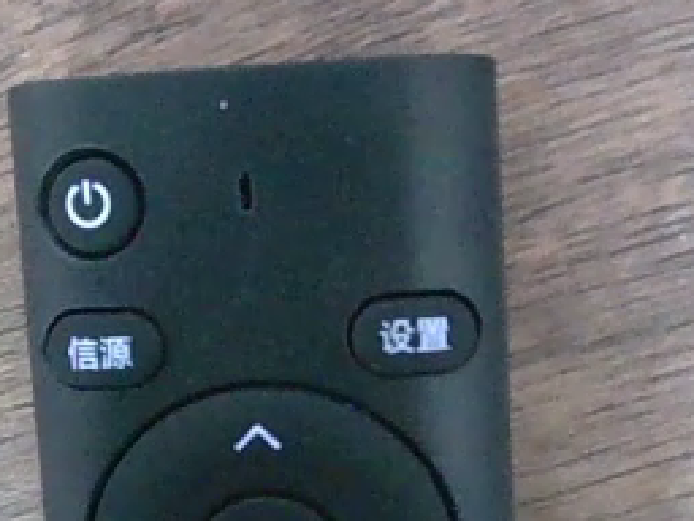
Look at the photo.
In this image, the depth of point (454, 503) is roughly 82 millimetres.
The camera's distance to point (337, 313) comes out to 80 millimetres.
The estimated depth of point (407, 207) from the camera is 80 millimetres.
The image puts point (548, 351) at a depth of 95 millimetres.
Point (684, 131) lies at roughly 93 millimetres from the camera.
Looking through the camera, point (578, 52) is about 93 millimetres away.
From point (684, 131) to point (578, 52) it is 12 millimetres.
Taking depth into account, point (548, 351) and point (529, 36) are 28 millimetres apart.
